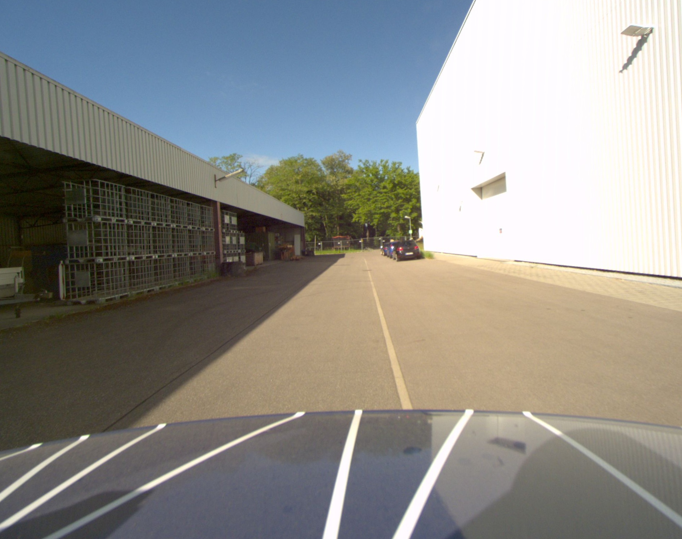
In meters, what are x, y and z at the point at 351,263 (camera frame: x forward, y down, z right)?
(25.89, -0.53, 0.96)

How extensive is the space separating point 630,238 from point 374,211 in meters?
47.9

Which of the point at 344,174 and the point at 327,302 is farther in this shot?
the point at 344,174

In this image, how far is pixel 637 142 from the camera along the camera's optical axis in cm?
759

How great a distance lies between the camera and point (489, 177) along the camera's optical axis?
16765 millimetres

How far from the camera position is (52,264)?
10.2 m

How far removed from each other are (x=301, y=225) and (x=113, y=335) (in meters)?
37.3

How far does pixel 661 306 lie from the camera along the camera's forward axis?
19.0 ft

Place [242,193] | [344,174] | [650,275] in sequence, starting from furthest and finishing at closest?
[344,174] → [242,193] → [650,275]

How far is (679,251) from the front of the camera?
6880mm

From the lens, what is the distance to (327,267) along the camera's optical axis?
21.8m

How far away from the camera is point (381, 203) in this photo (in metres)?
51.0

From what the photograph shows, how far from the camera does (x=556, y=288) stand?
8.46 meters

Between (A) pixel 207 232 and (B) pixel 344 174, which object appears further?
(B) pixel 344 174

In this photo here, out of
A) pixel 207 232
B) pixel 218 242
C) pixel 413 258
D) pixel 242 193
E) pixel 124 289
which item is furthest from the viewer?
pixel 413 258

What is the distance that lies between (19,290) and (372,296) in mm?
9198

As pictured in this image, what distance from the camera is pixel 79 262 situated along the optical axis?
1009cm

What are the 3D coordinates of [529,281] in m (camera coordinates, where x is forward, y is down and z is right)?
(9.97, 0.35, 5.93)

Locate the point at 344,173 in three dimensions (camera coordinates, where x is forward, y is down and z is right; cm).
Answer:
(6009, -1794, 82)

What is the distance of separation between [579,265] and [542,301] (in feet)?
15.1

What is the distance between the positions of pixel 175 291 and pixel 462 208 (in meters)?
17.9

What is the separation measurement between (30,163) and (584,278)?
19.7 m
